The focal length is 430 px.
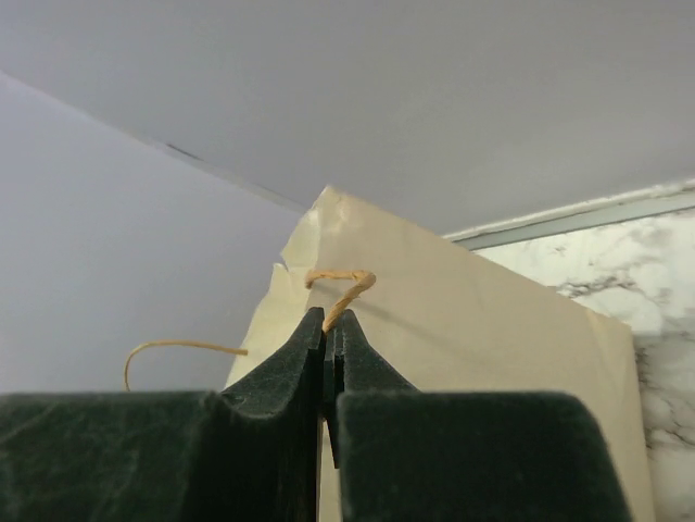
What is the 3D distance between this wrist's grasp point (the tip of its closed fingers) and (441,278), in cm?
11.6

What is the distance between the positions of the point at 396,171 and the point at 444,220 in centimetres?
14.4

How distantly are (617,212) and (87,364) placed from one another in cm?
82.5

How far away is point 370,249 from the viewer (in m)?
0.228

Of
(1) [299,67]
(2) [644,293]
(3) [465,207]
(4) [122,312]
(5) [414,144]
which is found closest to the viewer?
(2) [644,293]

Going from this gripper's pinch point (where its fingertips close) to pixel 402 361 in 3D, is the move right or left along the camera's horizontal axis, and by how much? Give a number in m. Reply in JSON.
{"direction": "right", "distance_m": 0.033}

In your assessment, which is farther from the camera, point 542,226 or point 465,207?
point 465,207

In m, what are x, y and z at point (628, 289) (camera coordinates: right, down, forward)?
(0.271, 0.026, 0.412)

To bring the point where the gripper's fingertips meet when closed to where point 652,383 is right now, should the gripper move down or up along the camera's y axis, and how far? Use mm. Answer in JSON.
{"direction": "down", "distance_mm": 83}

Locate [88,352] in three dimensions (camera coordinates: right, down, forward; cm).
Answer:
(-45.2, 15.5, 73.3)

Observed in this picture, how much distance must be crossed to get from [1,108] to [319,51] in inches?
25.40

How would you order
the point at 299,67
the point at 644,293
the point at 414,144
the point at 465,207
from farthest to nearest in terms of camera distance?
the point at 465,207 > the point at 414,144 > the point at 299,67 > the point at 644,293

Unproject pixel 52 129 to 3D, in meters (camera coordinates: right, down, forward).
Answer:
(-0.533, -0.238, 0.758)

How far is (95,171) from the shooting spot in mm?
775

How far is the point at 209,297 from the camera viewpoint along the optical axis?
0.823m

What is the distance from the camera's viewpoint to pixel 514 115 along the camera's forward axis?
42.8cm

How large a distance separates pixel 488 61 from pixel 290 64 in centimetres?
21.9

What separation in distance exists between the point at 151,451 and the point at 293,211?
89.0 cm

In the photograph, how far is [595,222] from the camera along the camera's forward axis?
48.6cm

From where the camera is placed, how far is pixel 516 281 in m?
0.289

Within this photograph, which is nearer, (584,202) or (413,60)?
(413,60)

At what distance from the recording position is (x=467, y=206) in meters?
0.637

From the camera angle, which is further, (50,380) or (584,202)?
(50,380)

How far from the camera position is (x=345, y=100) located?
50.5cm

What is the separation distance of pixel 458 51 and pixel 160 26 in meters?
0.348

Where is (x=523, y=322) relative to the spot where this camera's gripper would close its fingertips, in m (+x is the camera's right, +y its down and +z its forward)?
(0.120, 0.020, 0.128)

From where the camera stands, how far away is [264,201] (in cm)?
88.8
